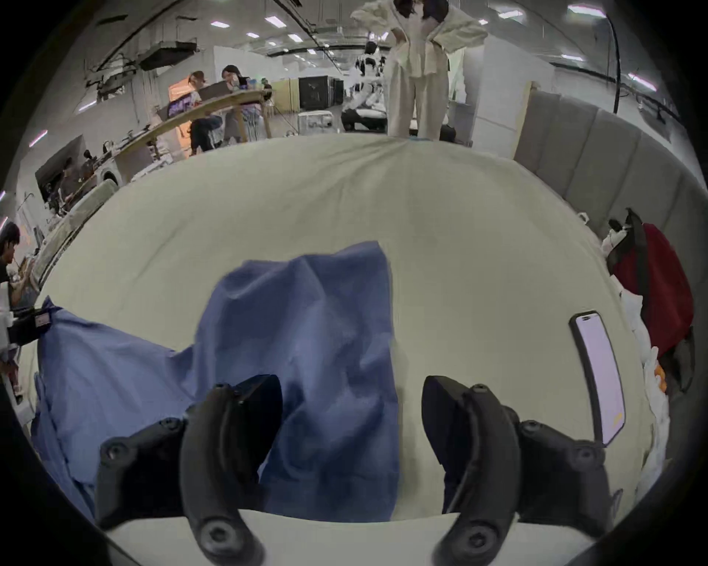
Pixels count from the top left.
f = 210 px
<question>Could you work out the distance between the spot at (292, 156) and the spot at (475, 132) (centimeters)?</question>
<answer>Looks like 263 centimeters.</answer>
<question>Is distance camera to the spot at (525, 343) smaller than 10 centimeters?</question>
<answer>no</answer>
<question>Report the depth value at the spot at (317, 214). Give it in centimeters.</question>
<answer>25 centimeters.</answer>
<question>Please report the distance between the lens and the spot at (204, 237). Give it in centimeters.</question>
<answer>Estimated at 22 centimeters.</answer>
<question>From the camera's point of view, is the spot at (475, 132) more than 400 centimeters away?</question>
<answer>no</answer>
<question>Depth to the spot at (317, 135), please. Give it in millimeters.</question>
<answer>That's 572 millimeters.</answer>
